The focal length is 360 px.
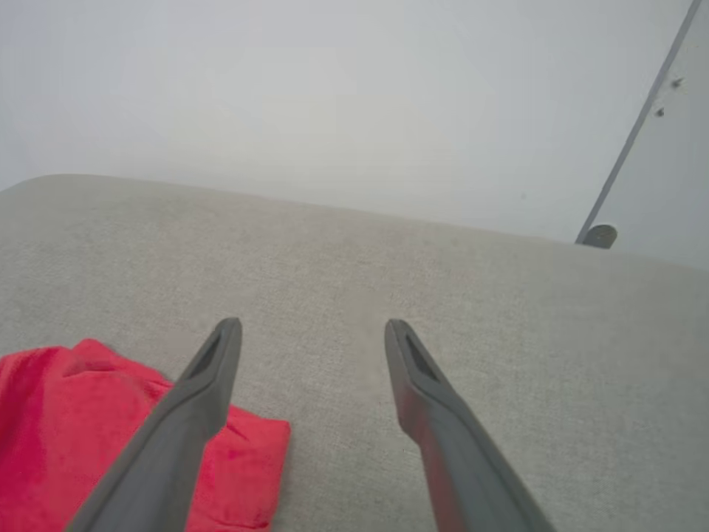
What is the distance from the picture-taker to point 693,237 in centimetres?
65.1

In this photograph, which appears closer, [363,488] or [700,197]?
[363,488]

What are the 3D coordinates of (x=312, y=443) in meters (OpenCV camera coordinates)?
(-0.028, 0.119, 0.243)

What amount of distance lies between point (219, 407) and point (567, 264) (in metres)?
0.409

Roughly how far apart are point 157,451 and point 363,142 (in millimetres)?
593

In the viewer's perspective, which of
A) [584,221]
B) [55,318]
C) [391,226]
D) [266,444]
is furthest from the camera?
[584,221]

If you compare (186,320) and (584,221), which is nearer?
(186,320)

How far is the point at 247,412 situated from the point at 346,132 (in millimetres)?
478

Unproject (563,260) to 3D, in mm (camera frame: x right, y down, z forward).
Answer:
(217, -6, 409)

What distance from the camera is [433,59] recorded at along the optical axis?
1.660ft

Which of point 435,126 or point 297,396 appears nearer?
point 297,396

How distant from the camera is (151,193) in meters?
0.509

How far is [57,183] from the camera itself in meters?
0.567

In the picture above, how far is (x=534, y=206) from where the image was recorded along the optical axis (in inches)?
23.82

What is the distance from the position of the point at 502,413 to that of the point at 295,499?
0.495ft

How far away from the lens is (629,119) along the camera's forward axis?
499mm

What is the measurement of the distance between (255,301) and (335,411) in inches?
5.08

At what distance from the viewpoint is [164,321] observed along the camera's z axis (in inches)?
12.30

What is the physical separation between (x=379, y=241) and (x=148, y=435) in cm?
36.2

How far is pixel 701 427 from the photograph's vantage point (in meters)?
0.266

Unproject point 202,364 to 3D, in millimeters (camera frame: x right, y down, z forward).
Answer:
(-36, 24, 84)

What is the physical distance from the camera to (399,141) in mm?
589

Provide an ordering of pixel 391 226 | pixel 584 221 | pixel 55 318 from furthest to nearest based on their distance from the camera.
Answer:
pixel 584 221, pixel 391 226, pixel 55 318
